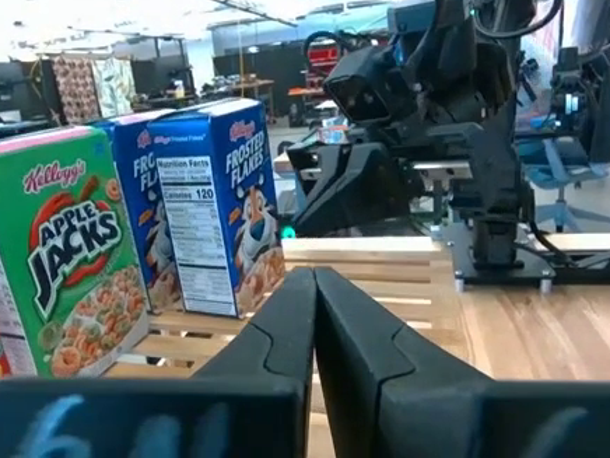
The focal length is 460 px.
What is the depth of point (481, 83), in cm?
39.9
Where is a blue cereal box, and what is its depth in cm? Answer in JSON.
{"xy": [125, 128], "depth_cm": 26.0}
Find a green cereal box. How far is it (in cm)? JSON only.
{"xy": [35, 186], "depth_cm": 19.7}
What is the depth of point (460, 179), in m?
0.301
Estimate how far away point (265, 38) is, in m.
4.442
